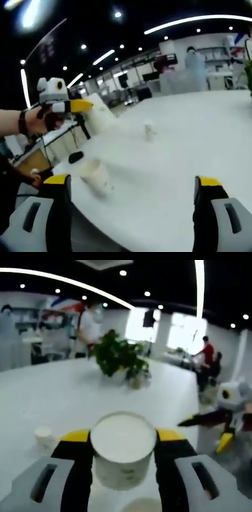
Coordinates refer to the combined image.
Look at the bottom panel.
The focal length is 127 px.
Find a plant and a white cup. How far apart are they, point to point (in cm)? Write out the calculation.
Plant: at (118, 356), depth ~ 69.0 cm
White cup: at (123, 450), depth ~ 8.2 cm
Gap in the image plane ~ 16.0 cm
Depth gap = 69.0 - 8.2 = 60.8 cm
Straight-line distance = sqrt(gap in the image plane**2 + depth gap**2) = sqrt(16.0**2 + 60.8**2) = 62.9 cm
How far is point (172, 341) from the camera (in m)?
4.663
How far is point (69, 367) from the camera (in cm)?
97.2
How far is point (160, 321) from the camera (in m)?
4.801
